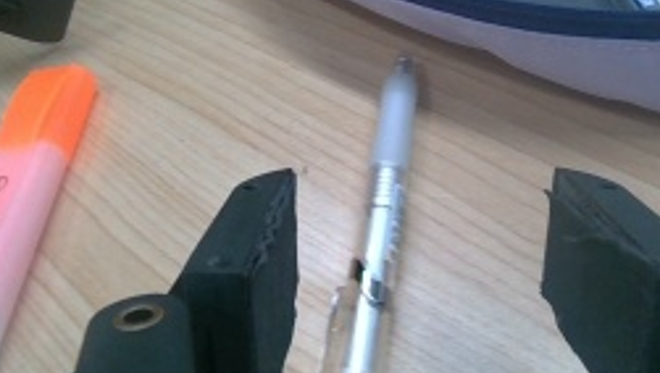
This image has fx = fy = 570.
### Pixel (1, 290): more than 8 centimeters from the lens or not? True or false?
True.

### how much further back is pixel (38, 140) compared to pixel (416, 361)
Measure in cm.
5.5 centimeters.

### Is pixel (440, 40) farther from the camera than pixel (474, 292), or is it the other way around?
Pixel (440, 40).

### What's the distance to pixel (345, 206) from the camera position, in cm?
16.6 centimeters.

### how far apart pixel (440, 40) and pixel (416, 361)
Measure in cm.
12.0 centimeters.

